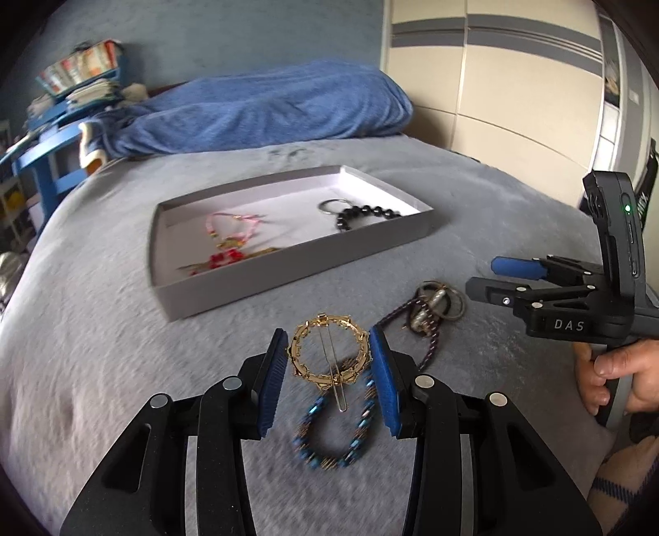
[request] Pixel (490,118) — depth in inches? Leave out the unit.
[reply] 39.9
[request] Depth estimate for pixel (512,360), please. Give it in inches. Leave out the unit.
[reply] 5.9
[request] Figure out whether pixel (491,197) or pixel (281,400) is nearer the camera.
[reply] pixel (281,400)
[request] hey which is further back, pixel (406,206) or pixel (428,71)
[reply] pixel (428,71)
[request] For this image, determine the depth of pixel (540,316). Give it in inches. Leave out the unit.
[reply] 4.3
